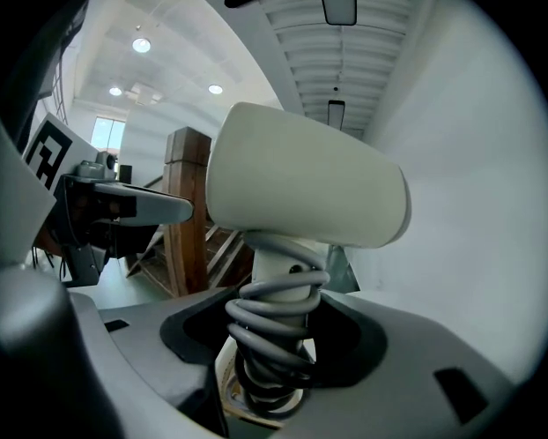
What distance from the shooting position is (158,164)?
1.373 m

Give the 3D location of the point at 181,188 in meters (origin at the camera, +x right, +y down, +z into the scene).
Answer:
(-0.373, -0.127, 0.469)

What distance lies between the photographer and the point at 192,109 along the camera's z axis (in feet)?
5.304

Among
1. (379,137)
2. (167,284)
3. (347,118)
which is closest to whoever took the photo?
(167,284)

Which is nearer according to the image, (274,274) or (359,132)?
(274,274)

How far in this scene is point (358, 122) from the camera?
1.943 meters

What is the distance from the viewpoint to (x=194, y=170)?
0.509m

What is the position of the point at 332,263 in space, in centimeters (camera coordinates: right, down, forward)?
(107.6, 80.1, 226.3)

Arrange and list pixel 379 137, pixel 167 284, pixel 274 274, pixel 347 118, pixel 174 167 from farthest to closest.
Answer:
pixel 347 118 → pixel 379 137 → pixel 167 284 → pixel 174 167 → pixel 274 274

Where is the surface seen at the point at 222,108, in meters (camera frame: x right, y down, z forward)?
(-1.036, -2.238, 2.125)

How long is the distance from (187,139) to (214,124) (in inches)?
93.67

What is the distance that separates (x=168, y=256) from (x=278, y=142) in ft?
2.440

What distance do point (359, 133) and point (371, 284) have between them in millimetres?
2844

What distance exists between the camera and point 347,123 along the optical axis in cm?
206.6

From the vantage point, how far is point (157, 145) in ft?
4.280

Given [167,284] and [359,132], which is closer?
[167,284]

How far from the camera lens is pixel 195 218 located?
1.826 ft

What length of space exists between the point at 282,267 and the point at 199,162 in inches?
24.75

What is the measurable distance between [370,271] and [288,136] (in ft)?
5.667

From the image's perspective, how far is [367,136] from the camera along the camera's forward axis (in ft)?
6.353

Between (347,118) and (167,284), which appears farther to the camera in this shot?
(347,118)

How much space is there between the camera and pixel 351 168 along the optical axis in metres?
0.060

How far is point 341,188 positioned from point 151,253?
6.548ft
